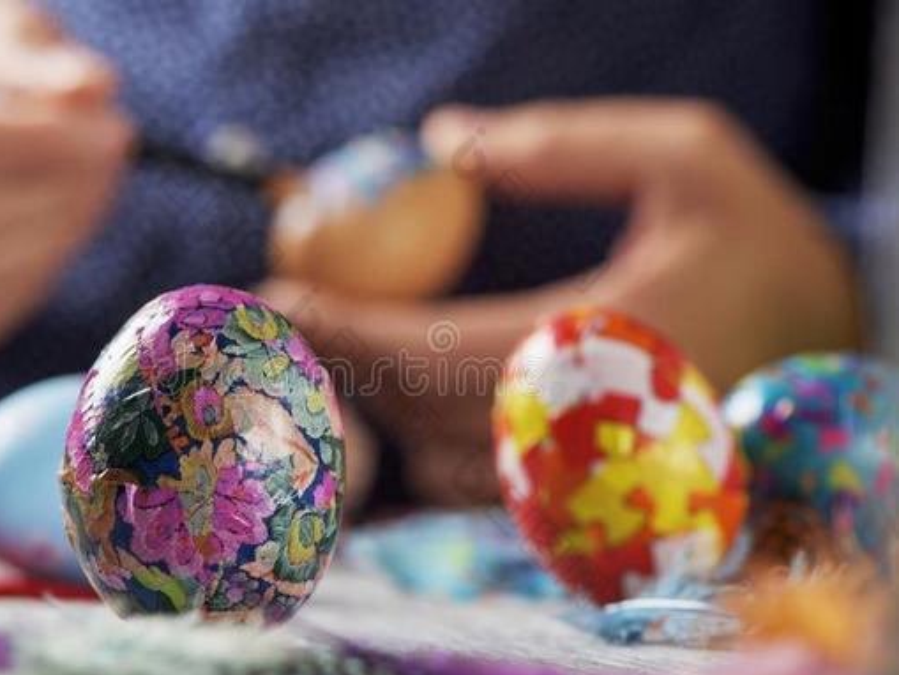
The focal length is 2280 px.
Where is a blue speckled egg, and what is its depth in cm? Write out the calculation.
Location: (18, 479)
Edges: (16, 566), (22, 389)
Span in the image = sqrt((22 - 16)**2 + (566 - 389)**2) = 177 px
Real span ~ 3.6 cm
Distance = focal length * real span / span in the image = 2280 * 3.6 / 177 = 46.4 cm
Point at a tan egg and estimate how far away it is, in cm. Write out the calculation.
Location: (377, 221)
Edges: (272, 225), (483, 218)
Span in the image = sqrt((483 - 272)**2 + (225 - 218)**2) = 211 px
Real span ~ 5.5 cm
Distance = focal length * real span / span in the image = 2280 * 5.5 / 211 = 59.4 cm
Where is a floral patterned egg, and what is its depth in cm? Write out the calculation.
Location: (203, 463)
Edges: (200, 612), (211, 287)
Span in the image = sqrt((211 - 200)**2 + (612 - 287)**2) = 325 px
Real span ~ 5.5 cm
Distance = focal length * real span / span in the image = 2280 * 5.5 / 325 = 38.6 cm
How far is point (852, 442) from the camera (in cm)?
46.4
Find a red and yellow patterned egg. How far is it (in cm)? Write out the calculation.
Location: (617, 455)
Edges: (550, 320), (673, 571)
Span in the image = sqrt((673 - 550)**2 + (571 - 320)**2) = 280 px
Real span ~ 5.2 cm
Distance = focal length * real span / span in the image = 2280 * 5.2 / 280 = 42.3 cm
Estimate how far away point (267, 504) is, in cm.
38.3
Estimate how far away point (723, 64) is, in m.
0.665
